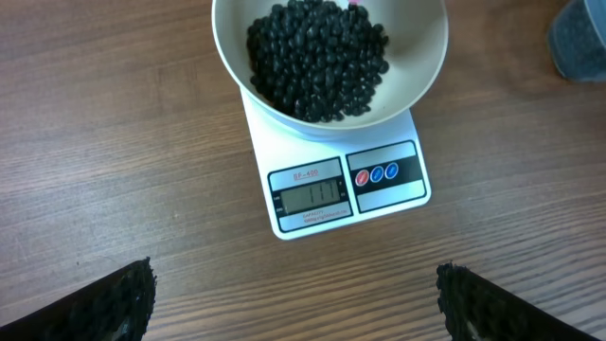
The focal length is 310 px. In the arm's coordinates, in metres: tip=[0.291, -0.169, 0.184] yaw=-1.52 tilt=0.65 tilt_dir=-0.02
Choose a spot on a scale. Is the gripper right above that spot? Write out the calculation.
Scale: pixel (337, 183)
Going straight down, the gripper lands at: (291, 248)
Error right in the picture ≈ 0.040 m
Error up in the picture ≈ 0.058 m
Picture right, in the arm's axes = (cos(yaw), sin(yaw)) = (cos(-1.52), sin(-1.52)) = (0.051, -0.999)
Picture up, in the arm's axes = (-sin(yaw), cos(yaw)) = (0.999, 0.051)
Move = error right × picture right + error up × picture up = 0.040 × (0.051, -0.999) + 0.058 × (0.999, 0.051) = (0.060, -0.037) m
Goal = tip + move = (0.291, -0.169) + (0.060, -0.037) = (0.351, -0.206) m
Distance to move = √(0.060² + (-0.037)²) = 0.070 m
Lined up (within 0.02 m)? 0.070 ≥ 0.02, so no
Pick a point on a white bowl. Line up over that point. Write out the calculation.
White bowl: pixel (413, 19)
Going straight down, the gripper lands at: (291, 248)
Error right in the picture ≈ 0.096 m
Error up in the picture ≈ 0.186 m
Picture right, in the arm's axes = (cos(yaw), sin(yaw)) = (cos(-1.52), sin(-1.52)) = (0.051, -0.999)
Picture up, in the arm's axes = (-sin(yaw), cos(yaw)) = (0.999, 0.051)
Move = error right × picture right + error up × picture up = 0.096 × (0.051, -0.999) + 0.186 × (0.999, 0.051) = (0.191, -0.086) m
Goal = tip + move = (0.291, -0.169) + (0.191, -0.086) = (0.482, -0.255) m
Distance to move = √(0.191² + (-0.086)²) = 0.209 m
Lined up before moving (within 0.02 m)? 0.209 ≥ 0.02, so no
